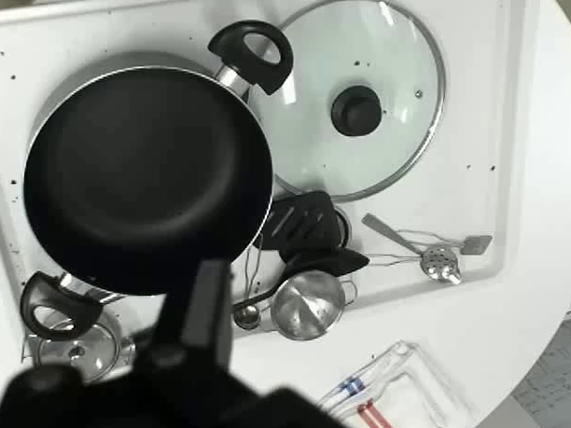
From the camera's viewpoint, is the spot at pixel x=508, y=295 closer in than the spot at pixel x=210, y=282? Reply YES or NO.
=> NO.
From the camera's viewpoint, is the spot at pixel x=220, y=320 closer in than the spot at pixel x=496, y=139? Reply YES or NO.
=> YES.
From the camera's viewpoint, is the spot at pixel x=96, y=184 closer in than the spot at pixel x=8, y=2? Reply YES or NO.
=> YES.
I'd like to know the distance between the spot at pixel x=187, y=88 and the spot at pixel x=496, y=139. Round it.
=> 41cm.
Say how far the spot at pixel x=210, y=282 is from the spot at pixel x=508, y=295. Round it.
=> 94cm.
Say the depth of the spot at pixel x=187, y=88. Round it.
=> 74cm.
